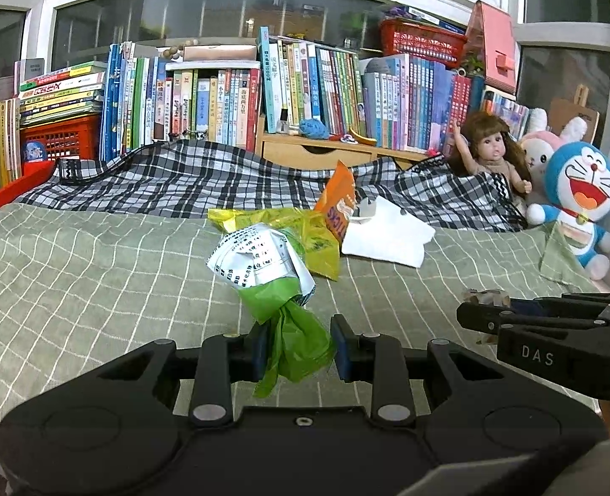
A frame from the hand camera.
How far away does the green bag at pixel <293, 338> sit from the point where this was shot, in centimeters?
13.3 cm
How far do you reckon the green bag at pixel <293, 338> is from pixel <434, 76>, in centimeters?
71.4 cm
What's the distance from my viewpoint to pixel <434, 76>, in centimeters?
60.9 cm
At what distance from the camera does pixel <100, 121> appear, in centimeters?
53.3 cm
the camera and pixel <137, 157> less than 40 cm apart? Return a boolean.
false
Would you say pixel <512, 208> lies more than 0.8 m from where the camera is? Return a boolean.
false
